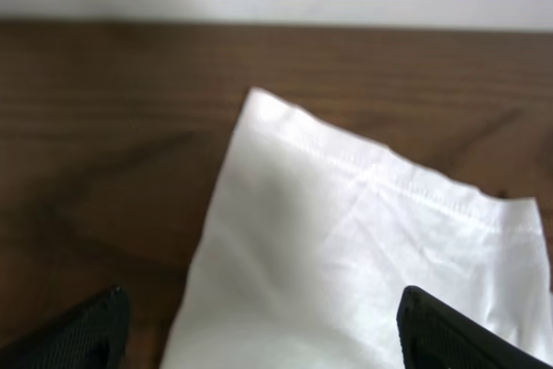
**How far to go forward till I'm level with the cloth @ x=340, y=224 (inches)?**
2.7 in

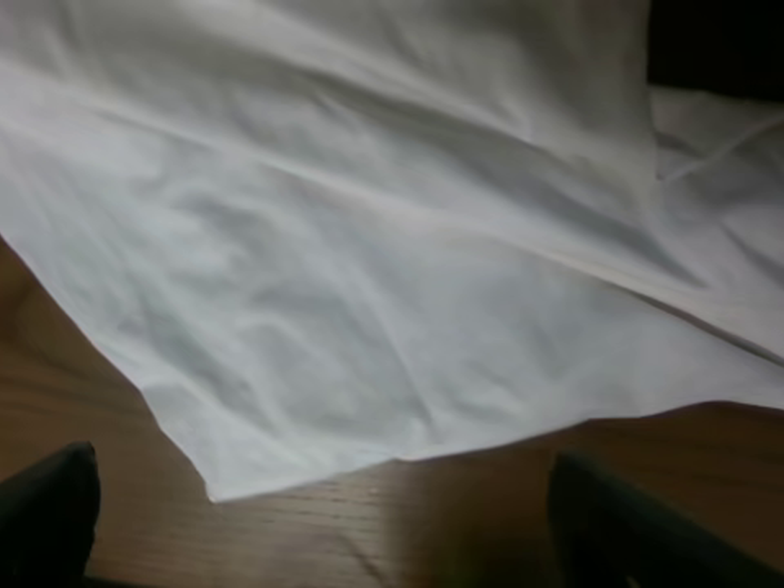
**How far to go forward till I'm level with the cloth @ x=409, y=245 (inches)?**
6.4 in

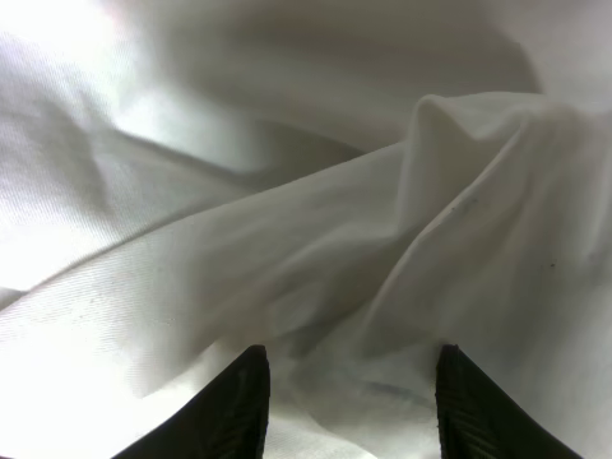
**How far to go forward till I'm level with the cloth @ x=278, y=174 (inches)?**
1.5 in

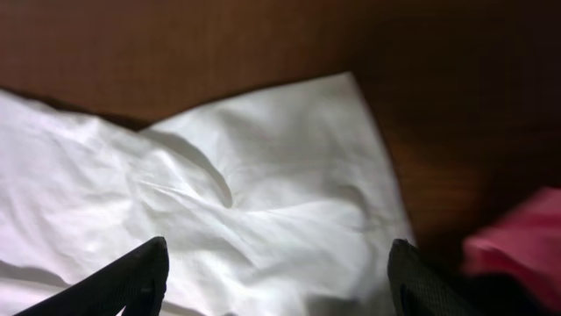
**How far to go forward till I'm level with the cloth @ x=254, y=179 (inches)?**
3.1 in

